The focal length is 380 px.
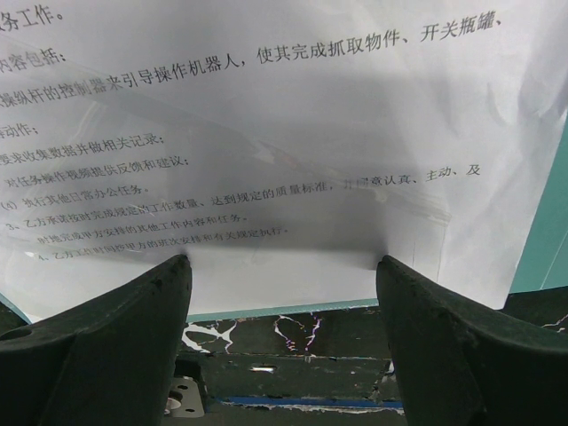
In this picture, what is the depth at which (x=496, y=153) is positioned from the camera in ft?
0.365

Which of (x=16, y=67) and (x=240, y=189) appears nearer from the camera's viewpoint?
(x=16, y=67)

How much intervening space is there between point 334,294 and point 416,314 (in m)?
0.062

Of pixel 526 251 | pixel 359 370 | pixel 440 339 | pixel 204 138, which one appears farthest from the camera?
pixel 359 370

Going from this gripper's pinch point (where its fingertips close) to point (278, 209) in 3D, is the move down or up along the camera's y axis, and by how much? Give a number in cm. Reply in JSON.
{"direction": "up", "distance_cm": 2.0}

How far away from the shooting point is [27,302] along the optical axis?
0.170 metres

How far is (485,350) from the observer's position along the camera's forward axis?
0.221ft

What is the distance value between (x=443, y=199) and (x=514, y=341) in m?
0.064

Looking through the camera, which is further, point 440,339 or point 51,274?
point 51,274

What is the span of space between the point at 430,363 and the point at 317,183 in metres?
0.059

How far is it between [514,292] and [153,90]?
0.161m

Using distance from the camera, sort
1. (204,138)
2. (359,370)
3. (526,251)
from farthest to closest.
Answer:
(359,370) → (526,251) → (204,138)

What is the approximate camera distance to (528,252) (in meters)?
0.143

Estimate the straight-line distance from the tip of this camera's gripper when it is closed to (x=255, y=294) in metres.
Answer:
0.024

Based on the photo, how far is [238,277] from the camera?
0.510 ft

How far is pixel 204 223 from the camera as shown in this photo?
0.134 meters

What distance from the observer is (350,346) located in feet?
0.654

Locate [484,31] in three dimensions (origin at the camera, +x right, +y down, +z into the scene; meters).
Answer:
(0.046, -0.042, 0.088)

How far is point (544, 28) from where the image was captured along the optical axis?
0.087m

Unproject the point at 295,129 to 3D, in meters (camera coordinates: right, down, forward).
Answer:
(0.003, -0.023, 0.107)

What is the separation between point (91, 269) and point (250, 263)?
0.064 meters

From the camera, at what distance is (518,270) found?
15.0cm

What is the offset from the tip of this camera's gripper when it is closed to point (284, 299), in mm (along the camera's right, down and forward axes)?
(1, 18, 17)

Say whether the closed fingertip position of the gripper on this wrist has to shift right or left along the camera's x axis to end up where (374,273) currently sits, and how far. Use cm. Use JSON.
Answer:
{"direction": "right", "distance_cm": 3.7}

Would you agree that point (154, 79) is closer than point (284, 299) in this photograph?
Yes

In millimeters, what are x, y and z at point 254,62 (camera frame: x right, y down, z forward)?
(-7, -37, 94)
